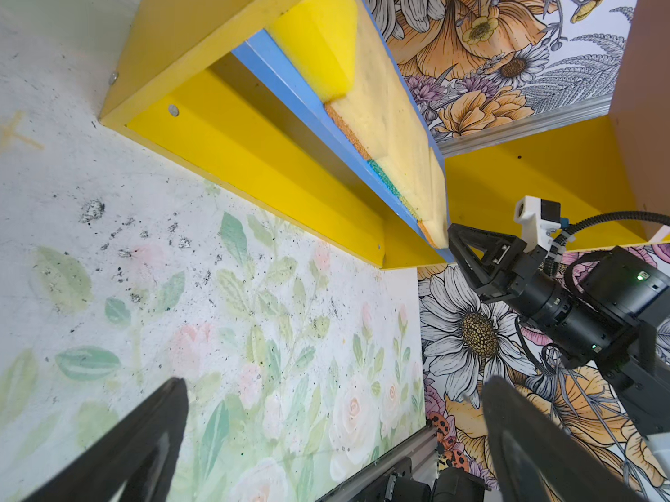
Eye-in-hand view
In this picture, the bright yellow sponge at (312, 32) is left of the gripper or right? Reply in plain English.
The bright yellow sponge at (312, 32) is positioned to the gripper's left.
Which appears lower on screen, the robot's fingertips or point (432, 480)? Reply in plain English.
Point (432, 480) is lower in the picture.
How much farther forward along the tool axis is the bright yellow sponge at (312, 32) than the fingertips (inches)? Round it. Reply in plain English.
Projected onto the approach axis, the distance from the fingertips to the bright yellow sponge at (312, 32) comes to 6 in.
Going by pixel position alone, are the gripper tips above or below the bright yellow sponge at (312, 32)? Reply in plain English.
In the picture, the gripper tips are below the bright yellow sponge at (312, 32).
